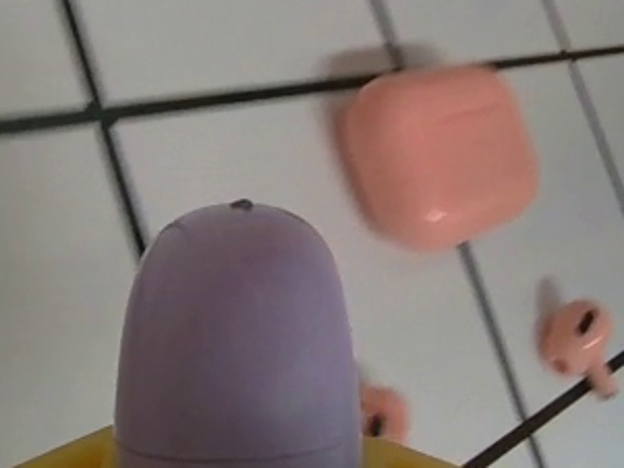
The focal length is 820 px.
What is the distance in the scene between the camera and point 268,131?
0.617 ft

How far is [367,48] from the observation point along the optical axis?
22.1 centimetres

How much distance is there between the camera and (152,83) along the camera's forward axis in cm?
16.8

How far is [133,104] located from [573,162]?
0.559ft

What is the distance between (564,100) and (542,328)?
0.294 ft

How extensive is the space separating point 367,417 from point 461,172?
64 millimetres

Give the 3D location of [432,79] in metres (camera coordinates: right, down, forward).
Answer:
(0.030, -0.038, 0.205)

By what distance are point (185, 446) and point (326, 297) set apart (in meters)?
0.018

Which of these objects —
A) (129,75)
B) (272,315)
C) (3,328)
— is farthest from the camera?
(129,75)

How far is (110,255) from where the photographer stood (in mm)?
152

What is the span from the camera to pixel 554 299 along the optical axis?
25.1 centimetres

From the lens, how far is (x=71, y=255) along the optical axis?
0.146 m

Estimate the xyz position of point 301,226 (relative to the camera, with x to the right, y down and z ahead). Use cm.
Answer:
(-0.1, -0.1, 7.8)

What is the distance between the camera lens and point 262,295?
0.070m

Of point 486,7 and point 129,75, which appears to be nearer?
point 129,75

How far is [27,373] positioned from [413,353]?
9.8 cm

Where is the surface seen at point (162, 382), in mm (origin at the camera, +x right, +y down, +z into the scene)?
(-12, 12, 68)

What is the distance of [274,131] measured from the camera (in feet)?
0.621

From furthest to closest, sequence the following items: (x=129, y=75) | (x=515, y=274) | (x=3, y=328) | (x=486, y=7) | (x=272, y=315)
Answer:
(x=486, y=7)
(x=515, y=274)
(x=129, y=75)
(x=3, y=328)
(x=272, y=315)

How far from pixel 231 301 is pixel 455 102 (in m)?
0.148

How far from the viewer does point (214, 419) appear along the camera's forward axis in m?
0.067

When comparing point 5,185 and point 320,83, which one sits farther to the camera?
point 320,83

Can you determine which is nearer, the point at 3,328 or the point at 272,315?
the point at 272,315
